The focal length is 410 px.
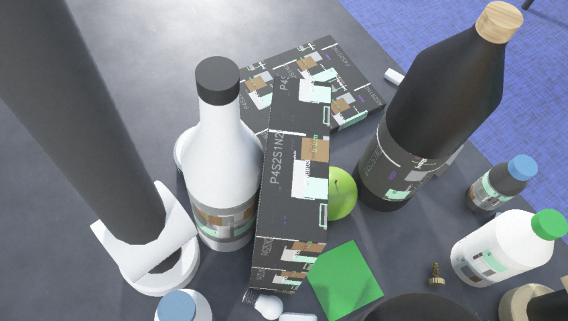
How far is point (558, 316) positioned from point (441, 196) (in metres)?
0.20

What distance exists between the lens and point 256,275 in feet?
1.44

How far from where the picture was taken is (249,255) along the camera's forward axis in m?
0.53

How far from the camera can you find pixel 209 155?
337mm

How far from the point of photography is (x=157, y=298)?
490 mm

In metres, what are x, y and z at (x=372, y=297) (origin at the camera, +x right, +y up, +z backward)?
(0.110, -0.171, -0.513)

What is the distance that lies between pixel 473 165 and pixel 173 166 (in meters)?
0.44

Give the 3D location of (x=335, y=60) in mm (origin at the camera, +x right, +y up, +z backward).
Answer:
(84, 163, -675)

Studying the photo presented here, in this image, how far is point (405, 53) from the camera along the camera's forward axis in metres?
1.55

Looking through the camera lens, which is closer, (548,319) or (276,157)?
(276,157)

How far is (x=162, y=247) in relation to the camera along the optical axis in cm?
39.4

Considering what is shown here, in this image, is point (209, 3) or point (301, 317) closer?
point (301, 317)

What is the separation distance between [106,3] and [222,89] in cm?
55.1

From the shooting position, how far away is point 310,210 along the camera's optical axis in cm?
33.2

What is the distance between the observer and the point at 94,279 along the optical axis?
49.3 centimetres

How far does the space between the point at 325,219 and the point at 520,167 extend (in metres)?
0.31

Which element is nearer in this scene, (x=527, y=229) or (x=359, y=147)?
(x=527, y=229)

